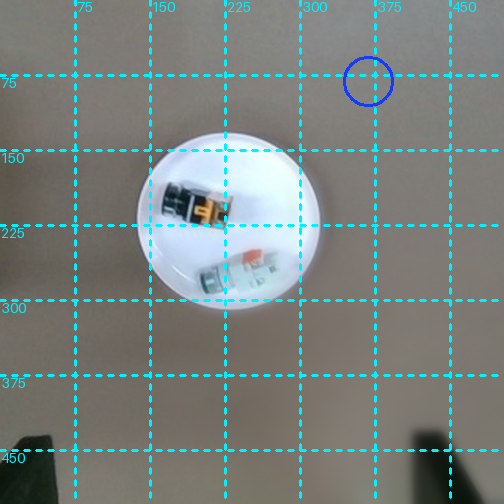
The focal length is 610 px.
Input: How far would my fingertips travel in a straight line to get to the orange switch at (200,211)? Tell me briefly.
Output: The straight-line distance between the gripper tips and the orange switch at (200,211) is 43.9 cm.
